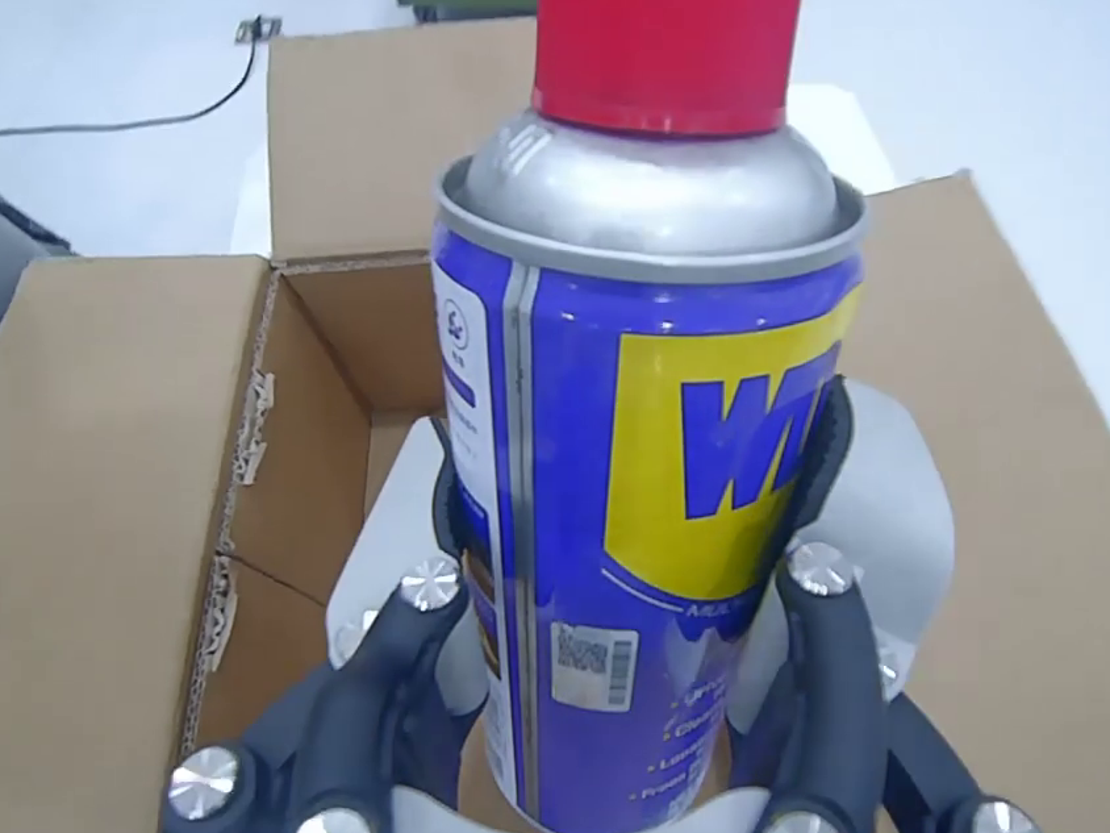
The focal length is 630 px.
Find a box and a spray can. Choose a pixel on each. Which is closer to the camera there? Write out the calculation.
Box: at (179, 437), depth ≈ 26.3 cm
Spray can: at (647, 263), depth ≈ 6.7 cm
Compare the depths: 6.7 < 26.3
Closer: spray can
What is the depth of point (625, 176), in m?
0.070
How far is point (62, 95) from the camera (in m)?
1.489
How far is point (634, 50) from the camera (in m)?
0.068
